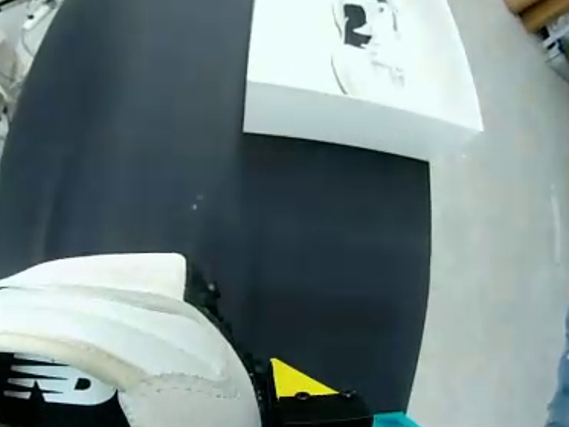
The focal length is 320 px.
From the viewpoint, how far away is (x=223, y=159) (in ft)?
1.431

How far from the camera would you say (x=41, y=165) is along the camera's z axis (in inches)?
15.19

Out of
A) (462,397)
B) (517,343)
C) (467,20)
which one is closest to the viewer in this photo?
(517,343)

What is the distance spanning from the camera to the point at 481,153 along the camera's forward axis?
415 millimetres

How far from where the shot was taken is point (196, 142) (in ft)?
1.422

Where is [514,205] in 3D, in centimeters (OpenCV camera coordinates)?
(31.3, -2.0, 35.7)

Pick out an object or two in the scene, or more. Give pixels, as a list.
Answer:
- shoe (32, 359)

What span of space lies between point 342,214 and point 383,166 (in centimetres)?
10.4

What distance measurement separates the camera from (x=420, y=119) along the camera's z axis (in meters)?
0.352

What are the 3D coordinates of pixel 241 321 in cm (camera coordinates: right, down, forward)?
(-5.5, 14.1, 40.6)

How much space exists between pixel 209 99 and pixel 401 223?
1.110ft

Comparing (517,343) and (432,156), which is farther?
(432,156)

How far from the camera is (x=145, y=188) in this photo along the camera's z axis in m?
0.410

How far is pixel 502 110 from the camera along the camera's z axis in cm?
37.7

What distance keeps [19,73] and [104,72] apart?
1.108m

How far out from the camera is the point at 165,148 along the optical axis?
0.424m

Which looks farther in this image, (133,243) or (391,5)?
(391,5)

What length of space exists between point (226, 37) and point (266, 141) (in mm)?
201
